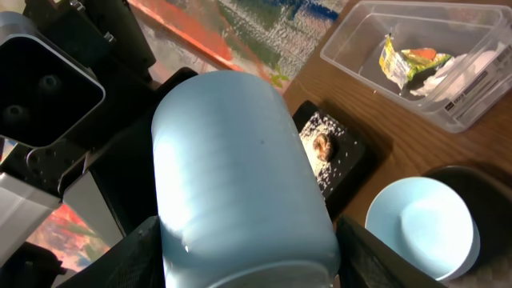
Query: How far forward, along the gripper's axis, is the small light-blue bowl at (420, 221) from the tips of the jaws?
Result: 18.8 cm
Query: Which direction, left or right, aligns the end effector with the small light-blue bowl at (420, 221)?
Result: right
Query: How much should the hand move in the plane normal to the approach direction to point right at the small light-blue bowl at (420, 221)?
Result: right by 21.2 cm and down by 15.7 cm
